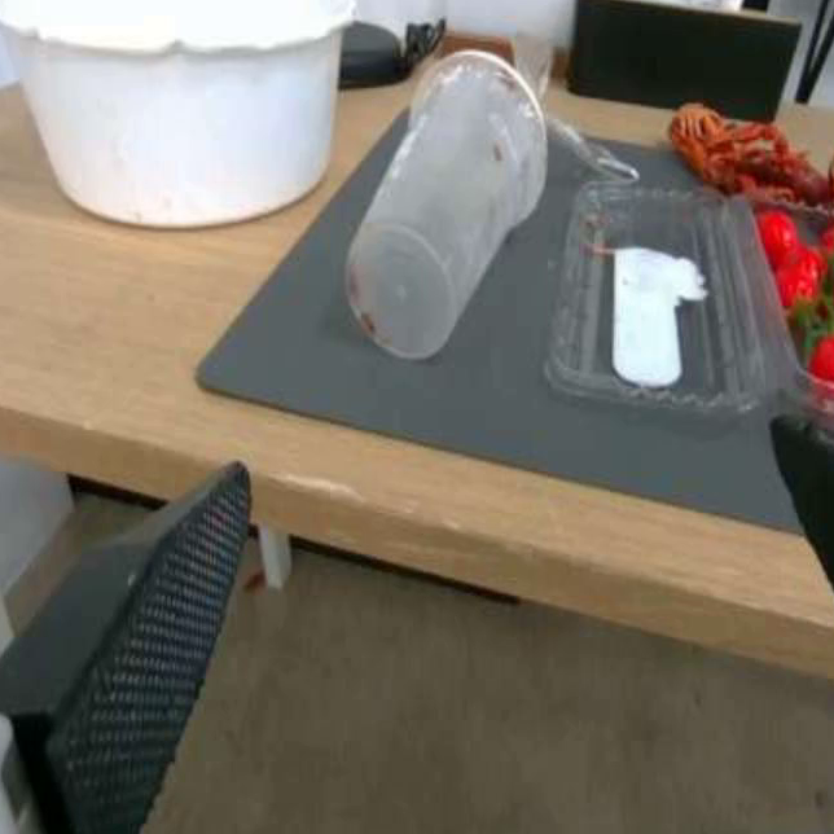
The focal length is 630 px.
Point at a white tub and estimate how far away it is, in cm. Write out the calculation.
Position in the image: (180, 73)
Endpoints: (25, 91), (336, 91)
Span in pixels = 336 - 25 = 311 px
Real span ≈ 18.1 cm
Depth = focal length · real span / span in pixels = 630 · 18.1 / 311 = 36.7 cm
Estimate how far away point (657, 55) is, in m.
0.663
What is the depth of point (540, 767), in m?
1.007
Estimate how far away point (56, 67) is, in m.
0.340
